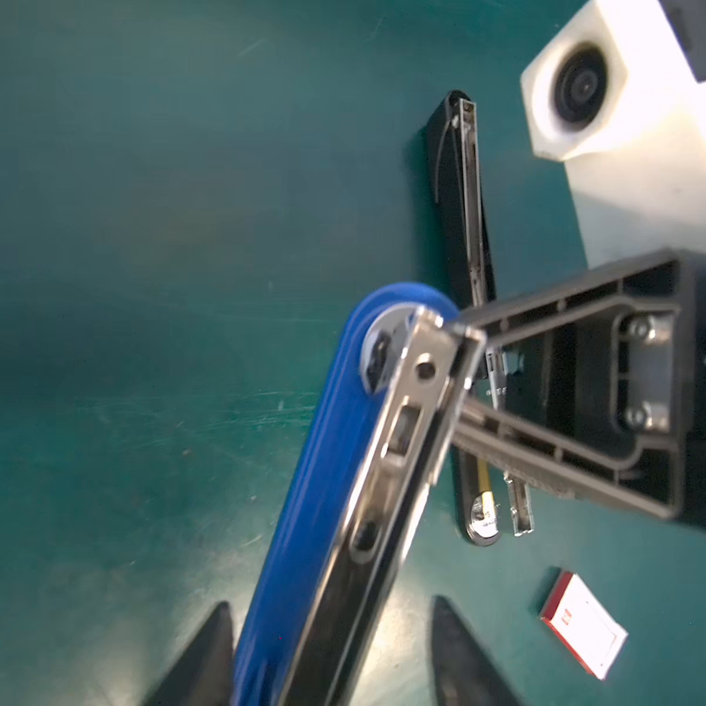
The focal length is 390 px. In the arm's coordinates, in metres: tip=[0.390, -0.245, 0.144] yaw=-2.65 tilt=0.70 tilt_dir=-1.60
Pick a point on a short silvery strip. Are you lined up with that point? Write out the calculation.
Short silvery strip: pixel (522, 507)
Spot straight below the gripper: (326, 615)
Gap right in the image ≈ 0.195 m
Gap up in the image ≈ -0.005 m (measured parallel to the ground, though from here the point appears above the landing spot)
Image right, in the arm's axes = (cos(yaw), sin(yaw)) = (cos(-2.65), sin(-2.65)) = (-0.882, -0.472)
Image up, in the arm's axes = (-sin(yaw), cos(yaw)) = (0.472, -0.882)
Move = gap right × image right + gap up × image up = 0.195 × (-0.882, -0.472) + (-0.005) × (0.472, -0.882) = (-0.174, -0.088) m
Goal = tip + move = (0.390, -0.245) + (-0.174, -0.088) = (0.216, -0.333) m
Length of the move = √((-0.174)² + (-0.088)²) = 0.195 m
Lined up (within 0.02 m)? 0.195 ≥ 0.02, so no
